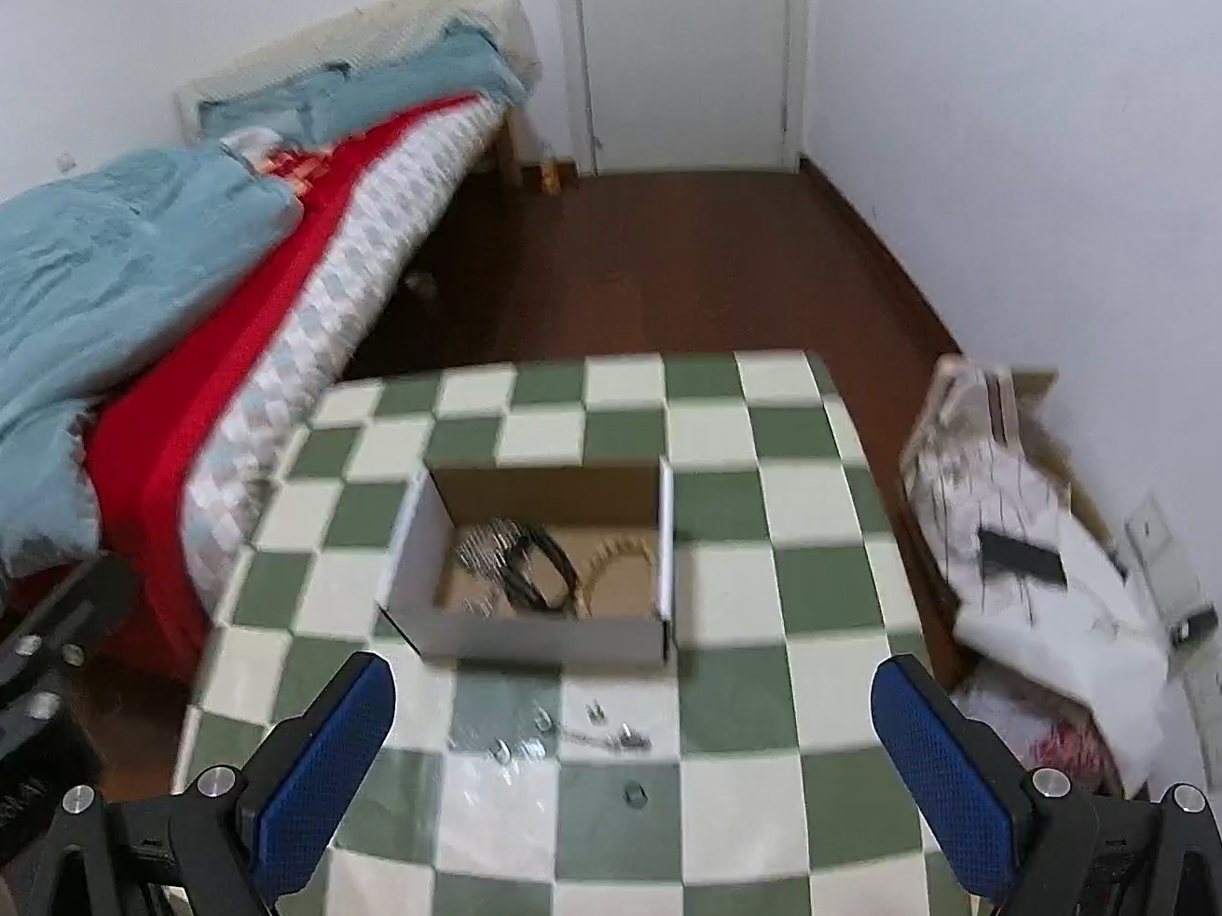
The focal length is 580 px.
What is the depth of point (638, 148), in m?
2.01
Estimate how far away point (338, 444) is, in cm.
51.3
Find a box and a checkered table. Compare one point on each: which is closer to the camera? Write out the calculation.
Box: at (531, 639), depth ≈ 33.7 cm
Checkered table: at (731, 911), depth ≈ 25.7 cm
Comparison: 25.7 < 33.7
Answer: checkered table
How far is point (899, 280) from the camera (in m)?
1.39
